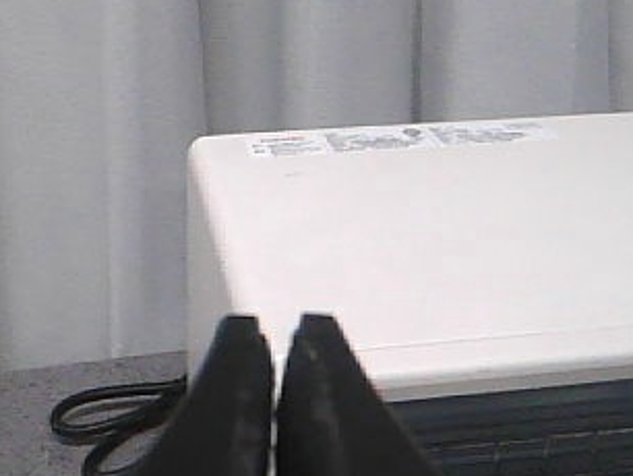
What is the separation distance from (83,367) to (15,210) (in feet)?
0.365

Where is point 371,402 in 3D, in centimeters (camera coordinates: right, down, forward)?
(0.5, 1.4, 9.3)

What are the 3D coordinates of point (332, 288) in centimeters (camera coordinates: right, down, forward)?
(0.5, 1.7, 34.7)

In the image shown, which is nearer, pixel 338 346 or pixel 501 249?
pixel 338 346

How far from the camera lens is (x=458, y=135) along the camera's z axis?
476 millimetres

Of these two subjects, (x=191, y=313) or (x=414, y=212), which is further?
(x=191, y=313)

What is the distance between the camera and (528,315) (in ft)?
1.098

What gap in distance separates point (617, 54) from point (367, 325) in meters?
0.437

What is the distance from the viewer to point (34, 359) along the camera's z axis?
0.667 m

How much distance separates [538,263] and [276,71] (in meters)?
0.311

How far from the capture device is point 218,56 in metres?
0.619

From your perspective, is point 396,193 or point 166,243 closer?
point 396,193

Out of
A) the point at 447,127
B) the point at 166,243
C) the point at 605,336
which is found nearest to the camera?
the point at 605,336

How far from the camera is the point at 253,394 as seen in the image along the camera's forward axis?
0.093 m

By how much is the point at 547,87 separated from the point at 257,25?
0.194 metres

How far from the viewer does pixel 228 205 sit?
1.325 feet

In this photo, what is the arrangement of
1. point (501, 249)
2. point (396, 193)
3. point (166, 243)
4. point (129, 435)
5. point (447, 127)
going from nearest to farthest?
point (501, 249), point (396, 193), point (447, 127), point (129, 435), point (166, 243)

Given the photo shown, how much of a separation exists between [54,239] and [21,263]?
27 millimetres

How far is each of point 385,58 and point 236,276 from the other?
1.070 feet

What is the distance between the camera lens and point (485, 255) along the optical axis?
1.218 ft

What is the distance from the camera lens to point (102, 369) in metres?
0.658

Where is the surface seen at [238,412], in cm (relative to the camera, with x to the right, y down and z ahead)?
(-0.7, 1.5, 9.0)

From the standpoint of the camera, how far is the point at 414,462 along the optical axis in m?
0.084
